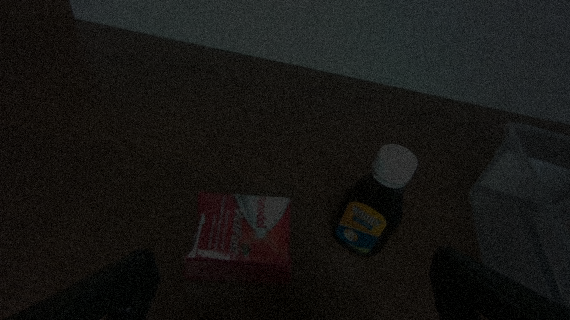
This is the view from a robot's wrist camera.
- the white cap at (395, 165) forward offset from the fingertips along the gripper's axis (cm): 12.0
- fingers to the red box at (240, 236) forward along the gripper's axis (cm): 11.5
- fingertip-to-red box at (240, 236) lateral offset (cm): left: 3.7
